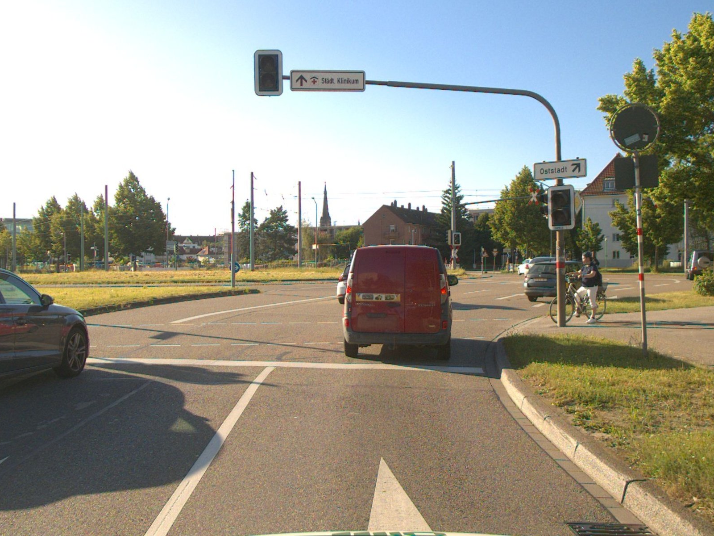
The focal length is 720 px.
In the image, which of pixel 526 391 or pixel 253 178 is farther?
pixel 253 178

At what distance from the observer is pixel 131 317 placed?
18309 millimetres

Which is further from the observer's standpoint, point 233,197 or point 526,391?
point 233,197

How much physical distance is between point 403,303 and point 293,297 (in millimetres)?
16917

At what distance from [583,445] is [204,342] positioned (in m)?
8.58

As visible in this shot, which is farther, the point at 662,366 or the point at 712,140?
the point at 712,140

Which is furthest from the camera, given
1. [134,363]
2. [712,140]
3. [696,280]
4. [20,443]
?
[696,280]

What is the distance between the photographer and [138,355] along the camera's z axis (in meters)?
11.3

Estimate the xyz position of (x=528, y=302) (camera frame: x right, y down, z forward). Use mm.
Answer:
(5905, 1136, 24839)

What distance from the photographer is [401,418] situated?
717cm

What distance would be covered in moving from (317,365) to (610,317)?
33.6 ft

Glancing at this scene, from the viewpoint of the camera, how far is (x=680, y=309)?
19.9m

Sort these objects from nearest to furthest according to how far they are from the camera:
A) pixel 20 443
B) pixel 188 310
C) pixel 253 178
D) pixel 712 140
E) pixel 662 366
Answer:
1. pixel 20 443
2. pixel 662 366
3. pixel 188 310
4. pixel 712 140
5. pixel 253 178

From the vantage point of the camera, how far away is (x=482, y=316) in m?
19.8

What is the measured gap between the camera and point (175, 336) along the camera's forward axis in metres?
14.2

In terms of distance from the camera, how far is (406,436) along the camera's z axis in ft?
21.2

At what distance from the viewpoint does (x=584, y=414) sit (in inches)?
267

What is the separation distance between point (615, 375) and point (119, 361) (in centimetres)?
694

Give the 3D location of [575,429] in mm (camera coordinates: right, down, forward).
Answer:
(1889, 1327, 6246)

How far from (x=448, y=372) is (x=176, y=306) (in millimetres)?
13827

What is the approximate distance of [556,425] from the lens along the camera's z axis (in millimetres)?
6591

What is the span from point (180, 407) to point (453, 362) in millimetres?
5010

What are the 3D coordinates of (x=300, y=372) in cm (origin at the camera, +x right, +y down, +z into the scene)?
(-78, 136, 984)
